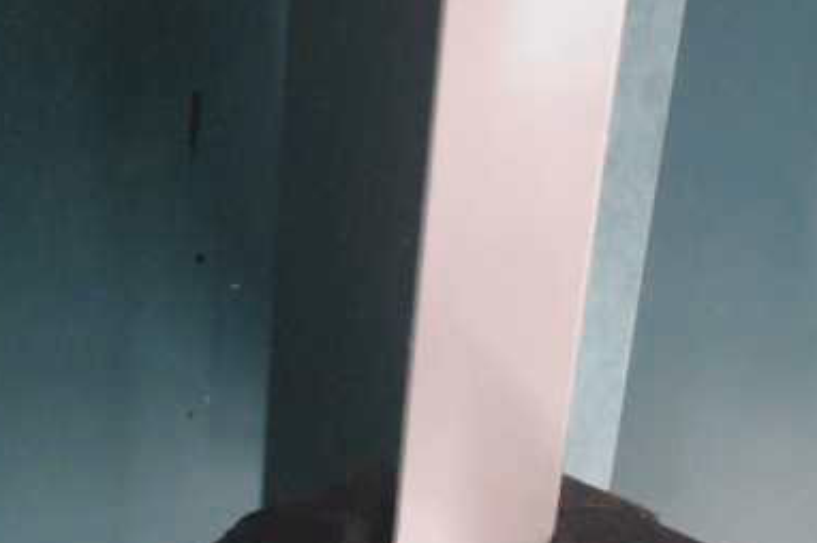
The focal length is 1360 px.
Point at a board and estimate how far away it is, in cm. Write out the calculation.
Position in the image: (495, 398)
Edge pixels: (406, 401), (570, 415)
Size in the image = sqrt((570 - 406)^2 + (415 - 401)^2) = 165 px
Physical size ≈ 1.5 cm
Depth = focal length * physical size / size in the image = 1360 * 1.5 / 165 = 12.4 cm
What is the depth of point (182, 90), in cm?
15.8
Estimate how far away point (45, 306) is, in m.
0.165
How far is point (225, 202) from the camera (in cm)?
16.2
